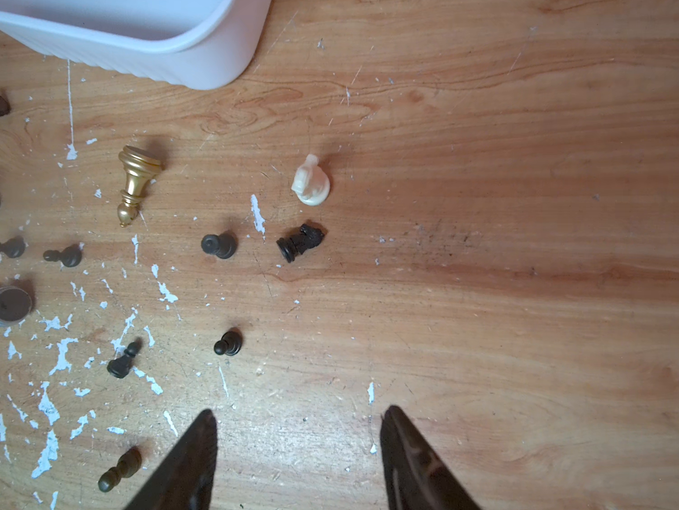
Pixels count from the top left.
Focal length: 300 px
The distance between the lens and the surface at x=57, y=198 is 9.0 inches.
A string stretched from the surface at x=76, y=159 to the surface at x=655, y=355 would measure 16.8 inches.
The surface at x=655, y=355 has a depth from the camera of 8.1 inches.
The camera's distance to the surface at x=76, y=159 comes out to 9.1 inches.
